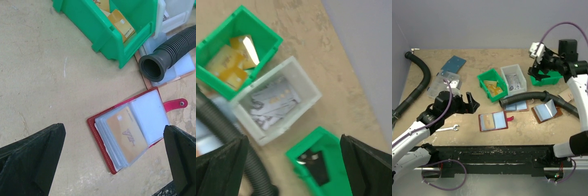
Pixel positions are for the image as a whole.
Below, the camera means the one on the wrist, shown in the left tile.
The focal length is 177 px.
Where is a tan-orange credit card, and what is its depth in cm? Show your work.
Location: (127, 132)
Edges: (116, 113), (139, 155)
Size in the image = sqrt((139 - 116)^2 + (155 - 113)^2) = 48 px
Physical size ≈ 8.6 cm
Distance from the camera = focal length * physical size / size in the image = 177 * 8.6 / 48 = 31.7 cm
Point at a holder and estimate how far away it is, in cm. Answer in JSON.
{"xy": [100, 134], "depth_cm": 29.3}
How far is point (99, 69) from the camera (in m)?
0.320
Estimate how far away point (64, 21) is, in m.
0.302
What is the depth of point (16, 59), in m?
0.260
